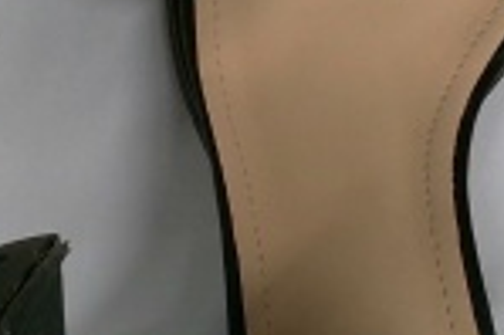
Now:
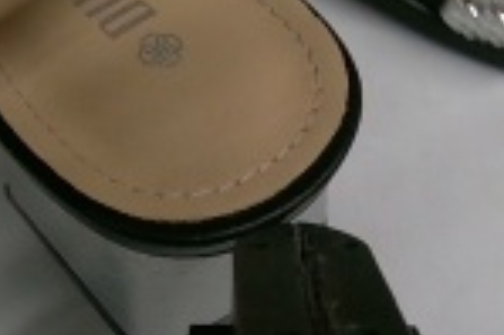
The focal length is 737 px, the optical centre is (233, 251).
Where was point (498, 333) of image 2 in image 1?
out of view
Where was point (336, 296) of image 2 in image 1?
on the gripper
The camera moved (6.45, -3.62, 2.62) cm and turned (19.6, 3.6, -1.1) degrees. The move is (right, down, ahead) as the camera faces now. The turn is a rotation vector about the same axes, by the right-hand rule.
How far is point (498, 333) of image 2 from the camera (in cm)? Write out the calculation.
In image 1: out of view, so can't triangulate
Depth: about 17.9 cm
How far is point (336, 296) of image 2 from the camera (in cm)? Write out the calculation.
In image 1: it moves with the camera, so can't triangulate
Depth: about 8.9 cm
